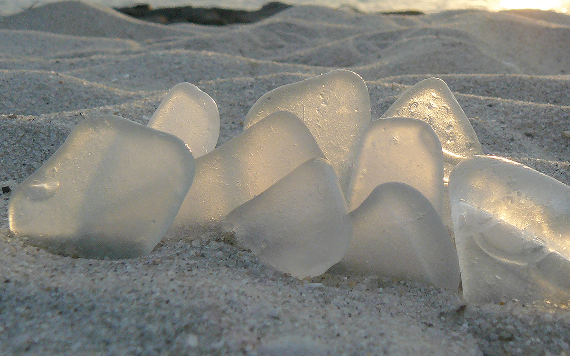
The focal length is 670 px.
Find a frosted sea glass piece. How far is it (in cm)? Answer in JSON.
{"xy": [103, 190], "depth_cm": 10.6}
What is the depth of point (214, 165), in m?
0.112
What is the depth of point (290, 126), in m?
0.110
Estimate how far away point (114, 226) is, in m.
0.106
